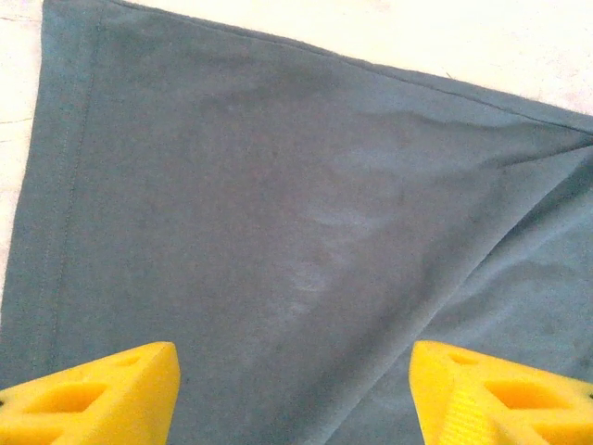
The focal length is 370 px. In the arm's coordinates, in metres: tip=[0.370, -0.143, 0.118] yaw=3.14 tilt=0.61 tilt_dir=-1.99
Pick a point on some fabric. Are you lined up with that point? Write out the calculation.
Fabric: pixel (287, 209)
Where the gripper would land if it went straight down: (242, 310)
Offset right in the image ≈ 0.024 m
Offset up in the image ≈ 0.053 m
Image right, in the arm's axes = (cos(yaw), sin(yaw)) = (cos(3.14), sin(3.14)) = (-1.000, 0.002)
Image up, in the arm's axes = (-sin(yaw), cos(yaw)) = (-0.002, -1.000)
Move = offset right × image right + offset up × image up = 0.024 × (-1.000, 0.002) + 0.053 × (-0.002, -1.000) = (-0.024, -0.053) m
New position = tip + move = (0.370, -0.143) + (-0.024, -0.053) = (0.346, -0.196) m
Length of the move = √((-0.024)² + (-0.053)²) = 0.058 m
Lined up (within 0.02 m)? 0.058 ≥ 0.02, so no
